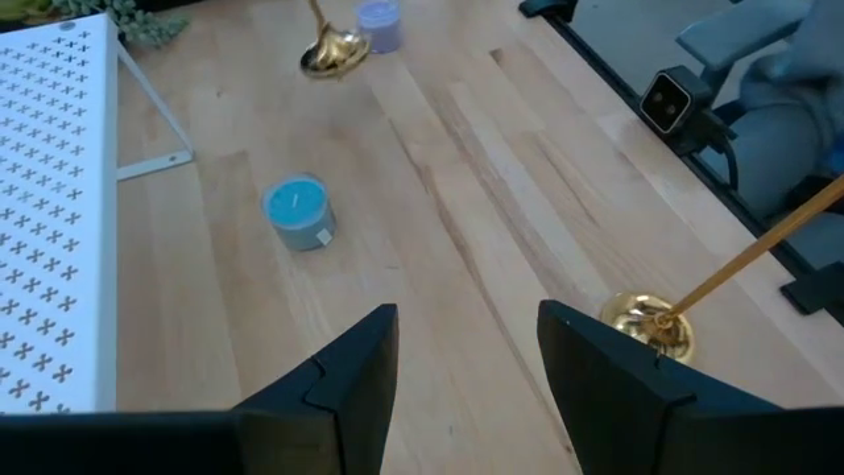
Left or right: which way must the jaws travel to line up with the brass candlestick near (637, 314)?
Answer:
Right
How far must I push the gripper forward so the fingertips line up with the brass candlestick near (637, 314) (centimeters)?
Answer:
17.9 cm
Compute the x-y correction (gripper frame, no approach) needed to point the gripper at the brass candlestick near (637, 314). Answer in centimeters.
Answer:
14.5 cm to the right / 10.1 cm down
